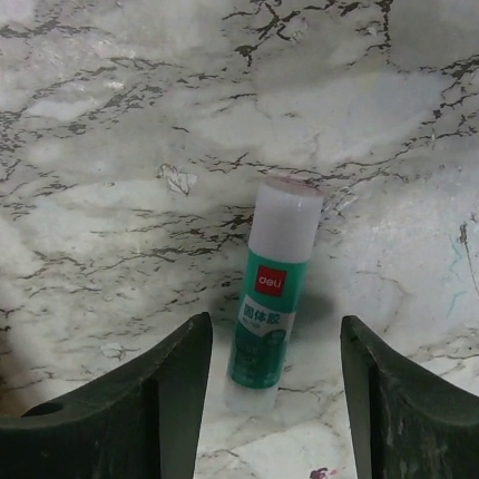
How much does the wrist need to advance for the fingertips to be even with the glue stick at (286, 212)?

Approximately 1.7 cm.

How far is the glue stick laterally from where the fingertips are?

0.4 cm right.

